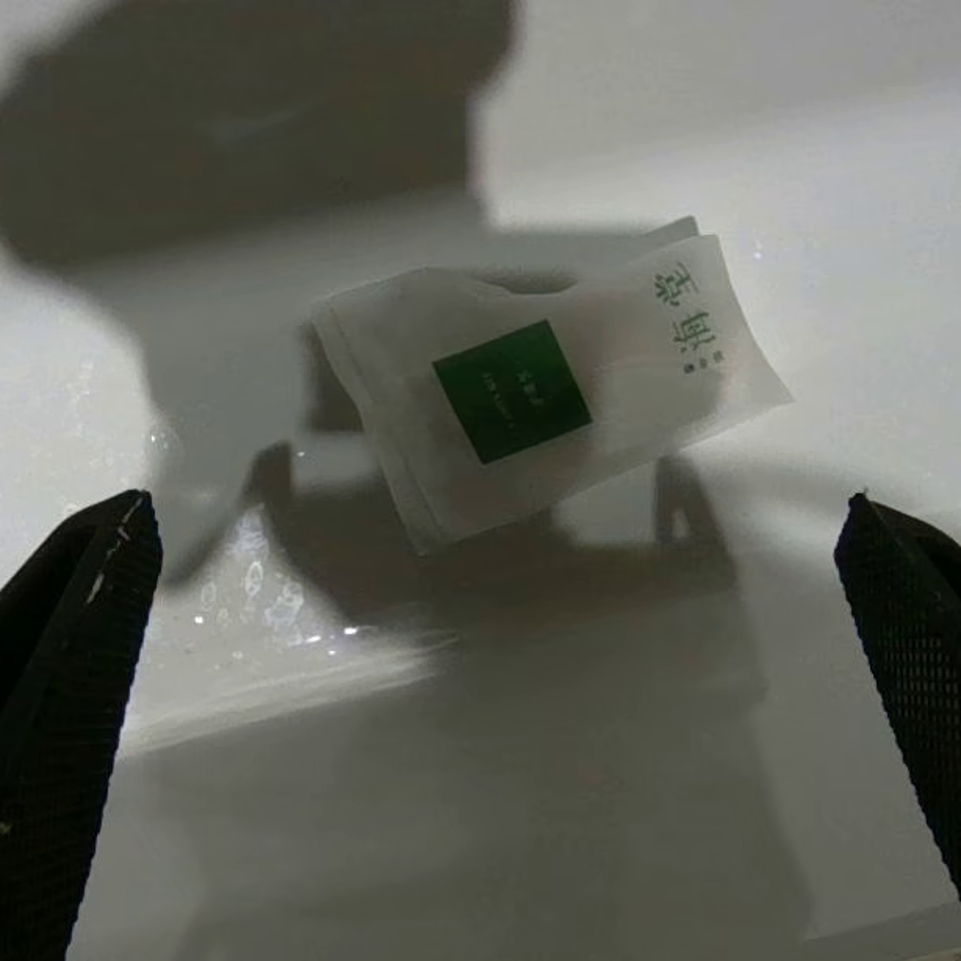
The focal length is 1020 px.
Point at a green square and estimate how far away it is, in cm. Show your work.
Position in the image: (507, 377)
Edge pixels: (457, 414), (570, 370)
Apparent size = sqrt((570 - 457)**2 + (414 - 370)**2) = 121 px
Real size ~ 2.7 cm
Distance = focal length * real size / apparent size = 1020 * 2.7 / 121 = 22.8 cm
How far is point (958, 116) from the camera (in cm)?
23.5
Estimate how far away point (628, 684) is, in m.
0.256
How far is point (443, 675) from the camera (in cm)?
26.4
